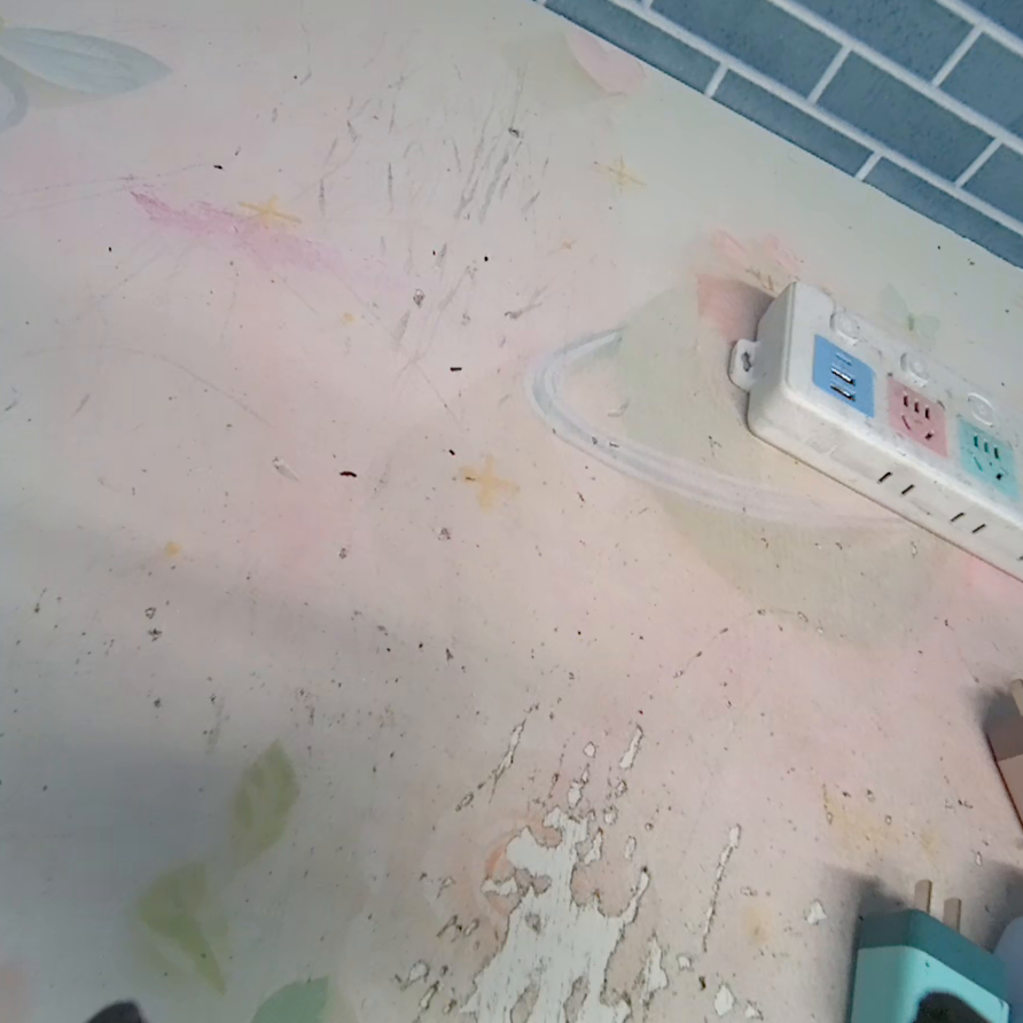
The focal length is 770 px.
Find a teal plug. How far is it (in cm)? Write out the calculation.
Pixel: (916, 959)
Endpoints: (850, 1003), (982, 948)
Span in pixels = √((982 - 850)² + (1003 - 948)²) = 143 px
True span ≈ 4.7 cm
Distance from the camera = focal length × true span / span in pixels = 770 × 4.7 / 143 = 25.3 cm
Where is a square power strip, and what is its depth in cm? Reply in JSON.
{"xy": [848, 399], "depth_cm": 34.3}
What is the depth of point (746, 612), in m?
0.308
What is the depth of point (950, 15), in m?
0.461
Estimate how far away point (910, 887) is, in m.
0.281
